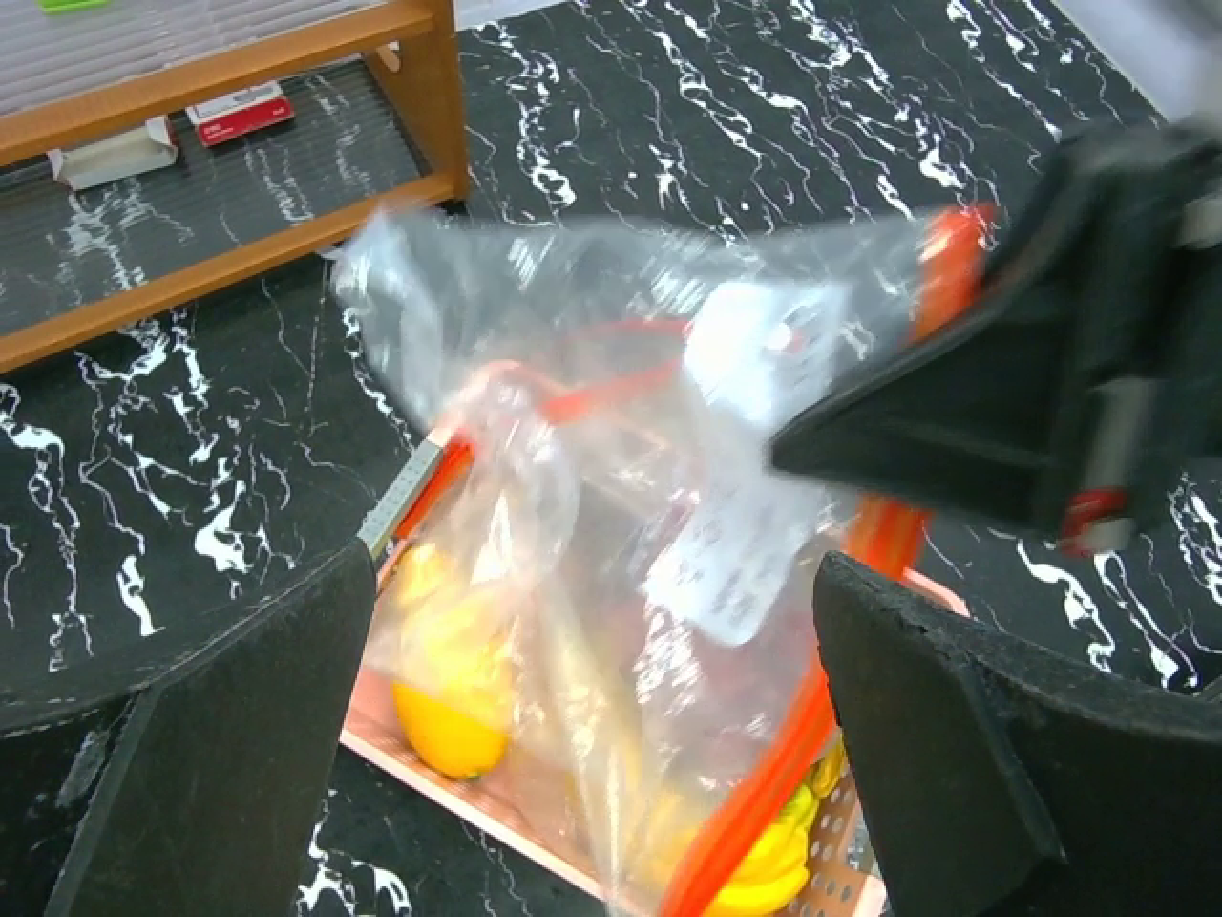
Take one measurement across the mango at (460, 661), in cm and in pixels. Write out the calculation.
True size ≈ 5.3 cm
Opposite edges: (401, 661), (508, 661)
Apparent size = 508 - 401 = 107 px
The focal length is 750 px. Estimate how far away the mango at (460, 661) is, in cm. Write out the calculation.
Distance = focal length · true size / apparent size = 750 · 5.3 / 107 = 37.1 cm
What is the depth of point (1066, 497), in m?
0.186
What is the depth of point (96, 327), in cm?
46.7
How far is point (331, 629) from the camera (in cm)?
12.7
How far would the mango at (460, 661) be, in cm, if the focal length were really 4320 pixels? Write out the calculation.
Distance = focal length · true size / apparent size = 4320 · 5.3 / 107 = 214.0 cm
